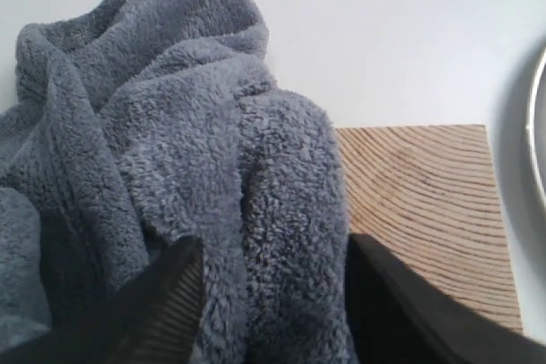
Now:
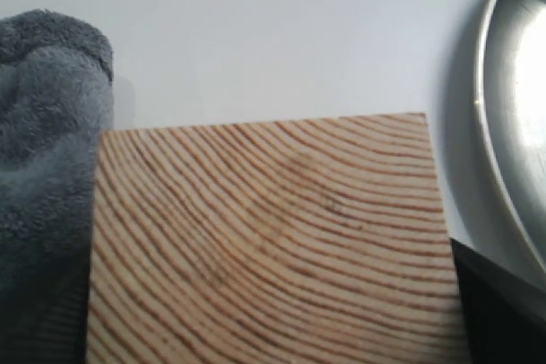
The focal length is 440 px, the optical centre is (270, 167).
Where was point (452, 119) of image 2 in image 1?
[507, 140]
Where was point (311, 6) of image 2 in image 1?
[402, 46]
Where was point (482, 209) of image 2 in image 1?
[525, 210]
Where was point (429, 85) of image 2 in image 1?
[491, 113]
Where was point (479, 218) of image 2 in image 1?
[522, 216]
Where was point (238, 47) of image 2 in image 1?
[345, 74]
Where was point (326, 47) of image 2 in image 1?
[412, 78]
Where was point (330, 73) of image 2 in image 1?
[414, 97]
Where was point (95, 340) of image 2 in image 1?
on the gripper
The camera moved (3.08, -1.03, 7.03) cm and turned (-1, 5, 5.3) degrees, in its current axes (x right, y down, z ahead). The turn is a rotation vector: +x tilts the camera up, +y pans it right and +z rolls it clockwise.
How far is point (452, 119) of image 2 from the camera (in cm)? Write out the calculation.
Match in image 1: (507, 140)
Lens distortion: small
Without the rotation = (507, 140) rotated by (1, -5, -5.3) degrees = (456, 114)
Parallax in y = 114 - 119 = -5 px, too small to triangulate
Estimated depth ≈ 19.4 cm
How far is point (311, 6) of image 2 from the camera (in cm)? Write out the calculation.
Match in image 1: (402, 46)
Lens distortion: small
Without the rotation = (402, 46) rotated by (1, -5, -5.3) degrees = (350, 31)
Parallax in x = 350 - 311 = 39 px
Pixels from centre = 350 - 270 = 80 px
Depth = (focal length × move right - pixels from centre × move ahead) / parallax = (440 × 3.08 - 80 × 7.03) / 39 = (1355.2 - 562.4) / 39 = 792.8 / 39 = 20.3 cm
